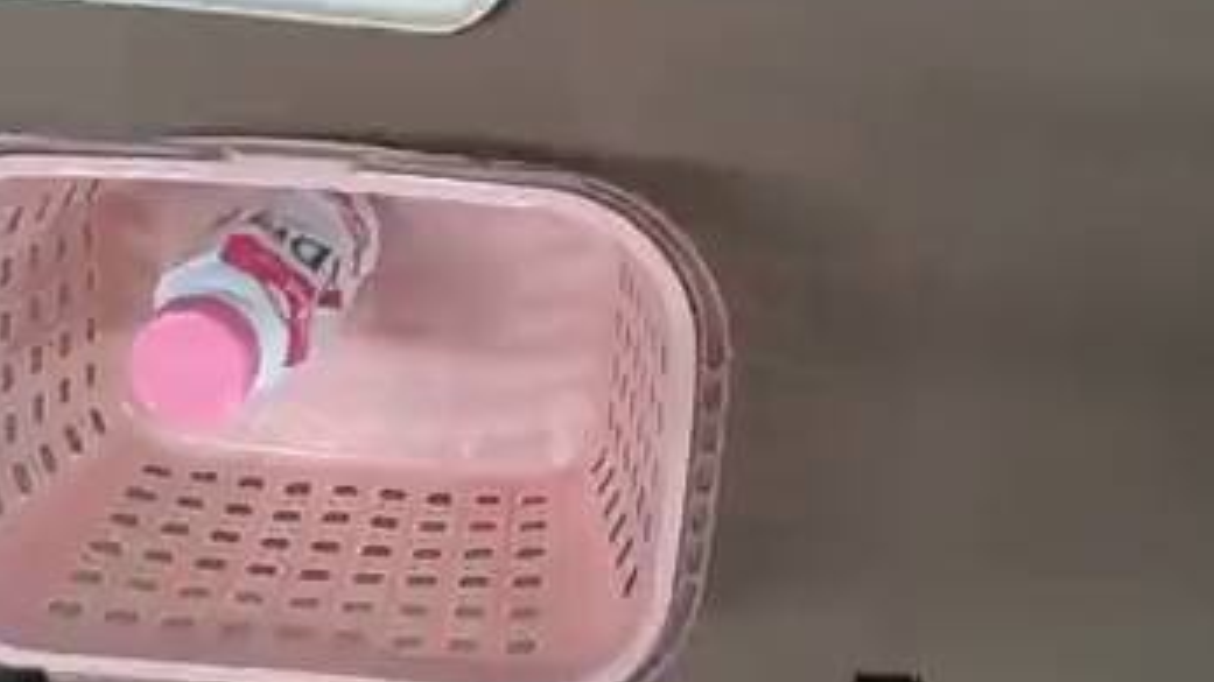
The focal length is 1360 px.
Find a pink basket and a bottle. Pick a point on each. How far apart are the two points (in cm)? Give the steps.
Pink basket: at (460, 515), depth ≈ 62.3 cm
Bottle: at (239, 313), depth ≈ 44.1 cm
Offset across the image ≈ 11.8 cm
Depth offset = 62.3 − 44.1 = 18.2 cm
Distance = √(offset across the image² + depth offset²) = √(11.8² + 18.2²) = 21.7 cm
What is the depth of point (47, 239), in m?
0.567
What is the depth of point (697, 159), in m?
0.612
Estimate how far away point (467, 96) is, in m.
0.610
